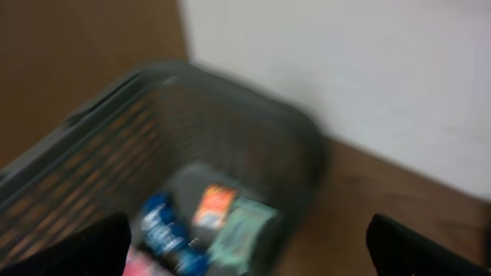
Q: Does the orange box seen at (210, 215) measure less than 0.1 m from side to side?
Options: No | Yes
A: Yes
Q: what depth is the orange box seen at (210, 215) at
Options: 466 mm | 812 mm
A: 466 mm
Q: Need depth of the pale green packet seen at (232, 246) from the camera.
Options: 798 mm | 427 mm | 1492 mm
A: 427 mm
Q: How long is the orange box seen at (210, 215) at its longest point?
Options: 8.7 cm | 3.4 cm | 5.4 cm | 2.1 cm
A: 8.7 cm
